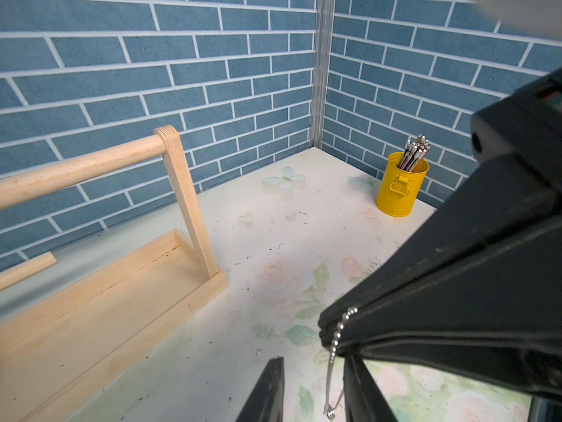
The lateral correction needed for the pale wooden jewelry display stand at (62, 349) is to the left.
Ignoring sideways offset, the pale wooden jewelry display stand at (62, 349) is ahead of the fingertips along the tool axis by 15 cm.
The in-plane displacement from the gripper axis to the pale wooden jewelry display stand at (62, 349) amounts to 34 cm left and 19 cm down.
